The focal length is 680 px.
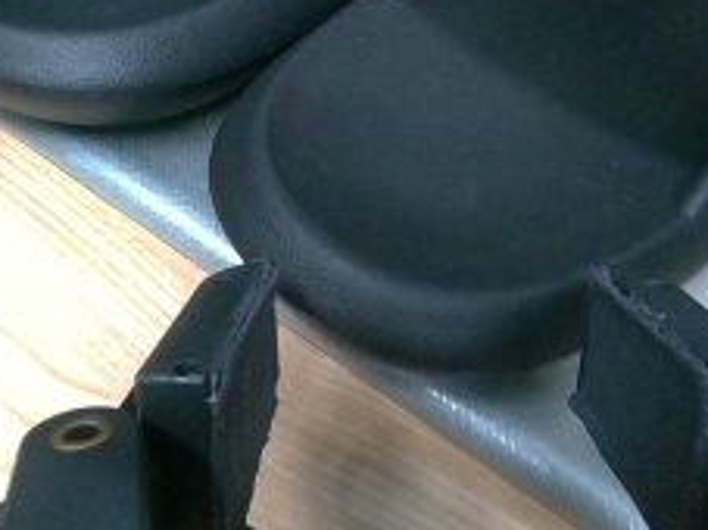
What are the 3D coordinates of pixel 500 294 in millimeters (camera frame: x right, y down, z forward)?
(22, 5, 101)

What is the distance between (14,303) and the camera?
13.6 cm

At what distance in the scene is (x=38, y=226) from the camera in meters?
0.148

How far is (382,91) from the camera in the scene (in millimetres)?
145

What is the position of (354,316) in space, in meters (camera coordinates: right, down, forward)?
(0.000, 0.009, 0.116)

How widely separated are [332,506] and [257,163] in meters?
0.064

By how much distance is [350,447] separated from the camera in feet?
0.413

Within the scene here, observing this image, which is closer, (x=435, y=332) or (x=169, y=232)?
(x=435, y=332)

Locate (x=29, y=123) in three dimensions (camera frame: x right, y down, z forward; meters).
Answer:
(-0.073, -0.032, 0.155)

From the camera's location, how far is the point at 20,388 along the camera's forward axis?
0.126m

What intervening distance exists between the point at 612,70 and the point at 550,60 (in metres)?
0.014

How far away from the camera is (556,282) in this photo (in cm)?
9.9

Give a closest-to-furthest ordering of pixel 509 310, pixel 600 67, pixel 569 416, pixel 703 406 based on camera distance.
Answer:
pixel 703 406 < pixel 509 310 < pixel 569 416 < pixel 600 67

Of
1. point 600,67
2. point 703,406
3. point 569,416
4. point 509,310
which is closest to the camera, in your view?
point 703,406

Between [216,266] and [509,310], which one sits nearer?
[509,310]

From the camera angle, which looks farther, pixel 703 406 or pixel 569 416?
pixel 569 416

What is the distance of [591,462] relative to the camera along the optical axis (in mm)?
121

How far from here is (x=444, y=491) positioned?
0.123 m

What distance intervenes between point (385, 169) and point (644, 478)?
7.5 cm

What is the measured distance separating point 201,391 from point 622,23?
142 mm

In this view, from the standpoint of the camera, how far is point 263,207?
0.124m

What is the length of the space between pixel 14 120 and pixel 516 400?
0.127m
